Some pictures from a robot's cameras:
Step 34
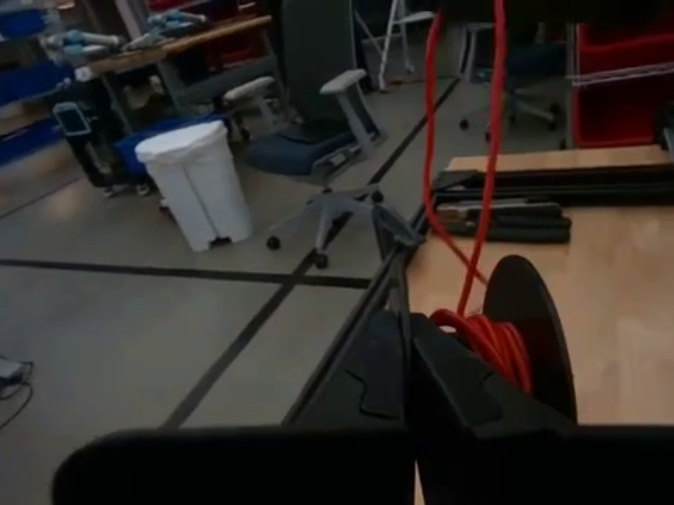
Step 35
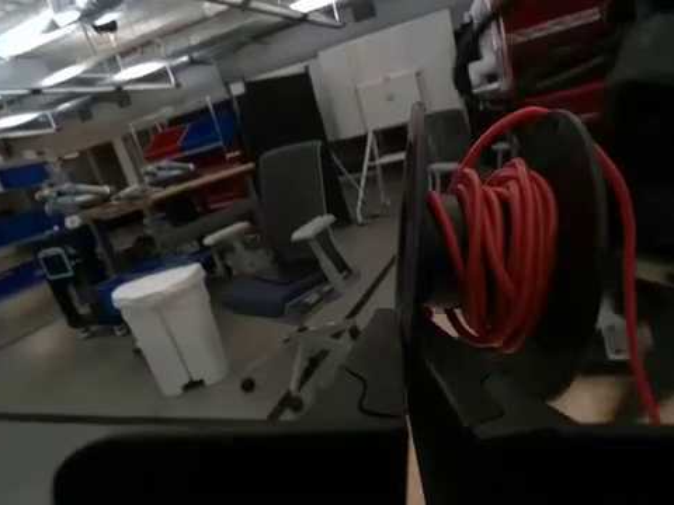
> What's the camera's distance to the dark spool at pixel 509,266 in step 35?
About 0.11 m.
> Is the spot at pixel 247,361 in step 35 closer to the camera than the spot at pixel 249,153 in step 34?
No.
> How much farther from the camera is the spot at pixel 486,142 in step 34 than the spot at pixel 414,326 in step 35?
2.75 m.
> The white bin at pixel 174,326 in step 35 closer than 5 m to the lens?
Yes.
